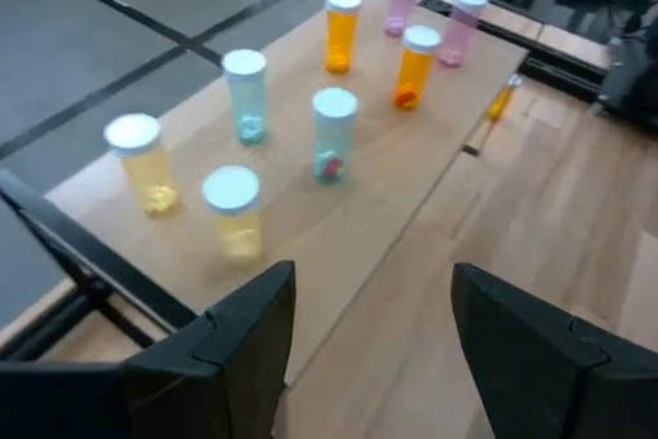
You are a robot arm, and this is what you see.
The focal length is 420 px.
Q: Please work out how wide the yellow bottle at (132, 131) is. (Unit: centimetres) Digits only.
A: 2.4
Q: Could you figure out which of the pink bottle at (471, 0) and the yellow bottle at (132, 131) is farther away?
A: pink bottle
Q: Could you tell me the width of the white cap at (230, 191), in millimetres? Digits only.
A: 27
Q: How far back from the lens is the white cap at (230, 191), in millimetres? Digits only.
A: 198
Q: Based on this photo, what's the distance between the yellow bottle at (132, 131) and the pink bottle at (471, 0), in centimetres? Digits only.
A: 28.4
